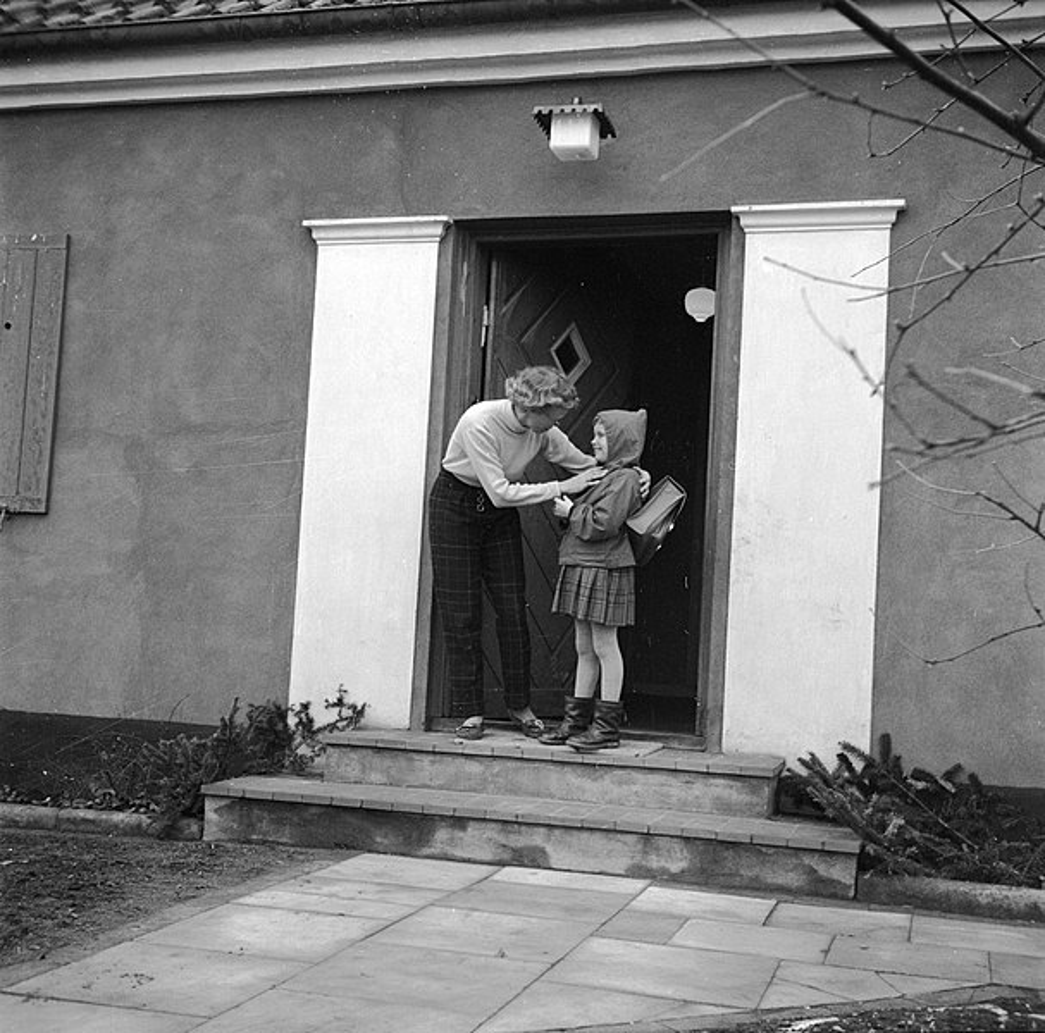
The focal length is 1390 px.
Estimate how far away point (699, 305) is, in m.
10.21
